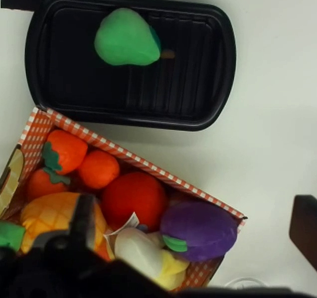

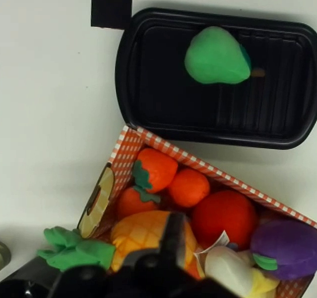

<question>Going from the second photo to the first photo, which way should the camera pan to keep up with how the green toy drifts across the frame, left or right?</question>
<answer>left</answer>
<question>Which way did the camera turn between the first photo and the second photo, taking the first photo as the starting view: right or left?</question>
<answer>left</answer>
